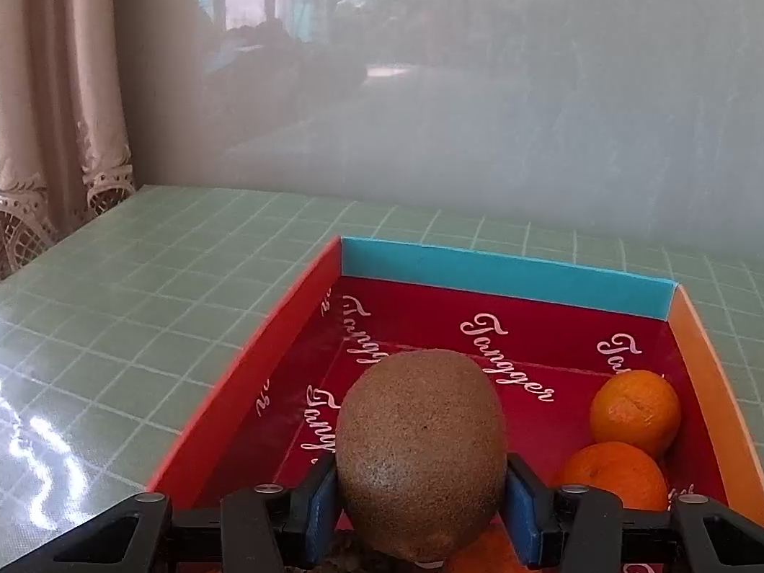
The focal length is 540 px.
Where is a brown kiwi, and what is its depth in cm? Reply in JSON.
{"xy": [419, 421], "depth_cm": 12.0}
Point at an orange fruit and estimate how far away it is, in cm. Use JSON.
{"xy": [636, 408], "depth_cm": 19.0}
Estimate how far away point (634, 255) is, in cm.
36.9
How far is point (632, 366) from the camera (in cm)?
25.1
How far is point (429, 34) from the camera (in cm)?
39.9
